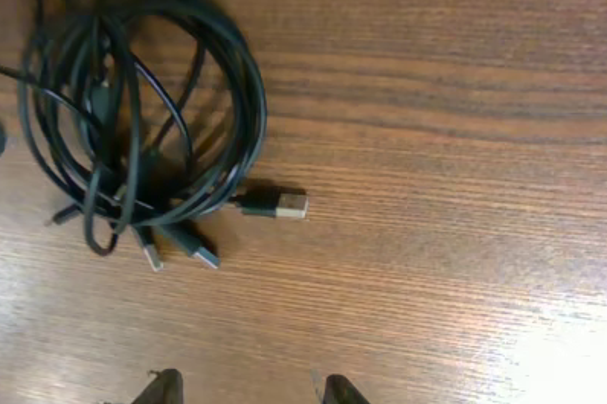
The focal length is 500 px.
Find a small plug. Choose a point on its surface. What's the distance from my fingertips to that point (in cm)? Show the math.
Where the fingertips would meet: at (255, 397), depth ≈ 9.5 cm
Small plug: at (263, 202), depth ≈ 23.2 cm
Ahead = object depth - fingertip depth = 23.2 - 9.5 = 13.7 cm
Right of the fingertips ≈ 0.3 cm
Down from the fingertips ≈ -4.1 cm
Distance = sqrt(ahead^2 + right^2 + down^2) = sqrt(13.7^2 + 0.3^2 + (-4.1)^2) = 14.3 cm
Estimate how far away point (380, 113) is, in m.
0.212
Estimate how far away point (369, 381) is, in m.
0.244
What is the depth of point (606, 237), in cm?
20.1
